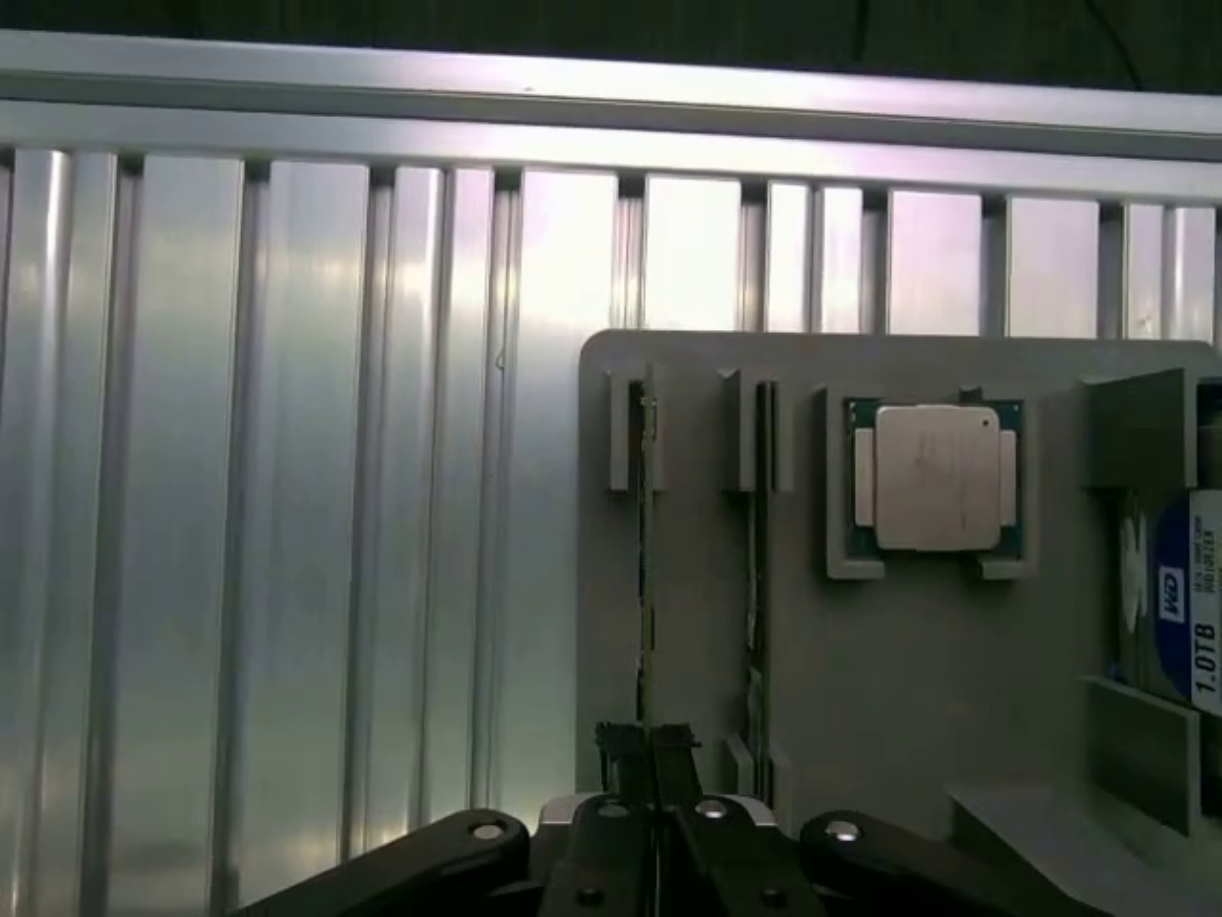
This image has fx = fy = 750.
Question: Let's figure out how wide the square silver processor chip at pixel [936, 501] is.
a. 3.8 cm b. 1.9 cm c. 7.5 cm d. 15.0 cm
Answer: a.

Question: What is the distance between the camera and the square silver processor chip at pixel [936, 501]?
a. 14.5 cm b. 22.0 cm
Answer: b.

